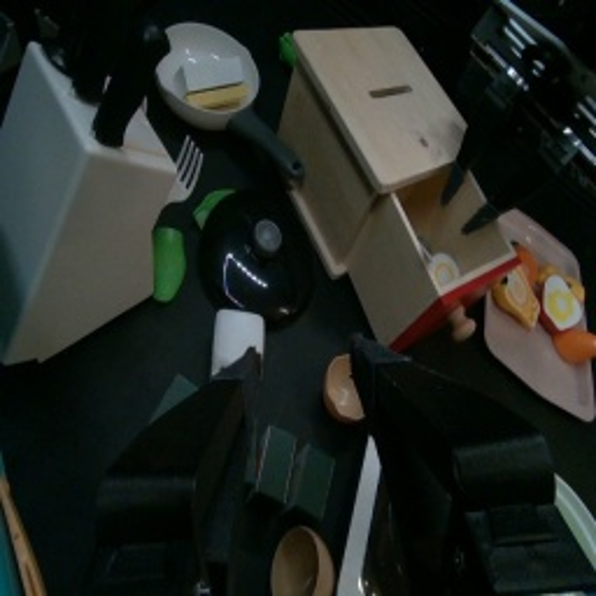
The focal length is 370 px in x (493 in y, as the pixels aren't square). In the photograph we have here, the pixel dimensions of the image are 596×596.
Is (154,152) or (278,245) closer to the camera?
(154,152)

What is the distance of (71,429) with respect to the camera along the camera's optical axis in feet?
0.826

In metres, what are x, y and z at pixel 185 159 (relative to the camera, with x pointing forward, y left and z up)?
(0.377, 0.118, 0.110)

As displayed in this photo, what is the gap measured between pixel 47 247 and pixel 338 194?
0.771ft

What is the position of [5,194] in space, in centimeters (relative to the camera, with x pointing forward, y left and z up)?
(21.4, 17.4, 4.7)

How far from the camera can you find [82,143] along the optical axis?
0.598 ft

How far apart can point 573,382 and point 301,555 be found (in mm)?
383

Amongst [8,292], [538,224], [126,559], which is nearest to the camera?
[126,559]

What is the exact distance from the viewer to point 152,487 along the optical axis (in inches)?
2.76

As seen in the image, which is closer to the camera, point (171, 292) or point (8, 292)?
point (8, 292)

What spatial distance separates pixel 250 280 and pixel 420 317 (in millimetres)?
149

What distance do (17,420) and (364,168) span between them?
28.9 centimetres

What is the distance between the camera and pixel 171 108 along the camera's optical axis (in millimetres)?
380

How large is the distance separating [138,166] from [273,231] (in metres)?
0.146

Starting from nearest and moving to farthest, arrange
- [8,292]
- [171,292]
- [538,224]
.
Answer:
[8,292], [171,292], [538,224]

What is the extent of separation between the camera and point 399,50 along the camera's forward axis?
390 mm

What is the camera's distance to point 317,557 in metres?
0.234

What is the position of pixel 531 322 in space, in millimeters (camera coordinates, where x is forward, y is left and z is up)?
(434, -279, -19)

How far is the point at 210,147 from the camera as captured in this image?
1.297ft

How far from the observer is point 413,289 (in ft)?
1.002

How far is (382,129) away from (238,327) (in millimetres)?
182

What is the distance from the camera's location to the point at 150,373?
0.283m

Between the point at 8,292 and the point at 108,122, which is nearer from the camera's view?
the point at 108,122
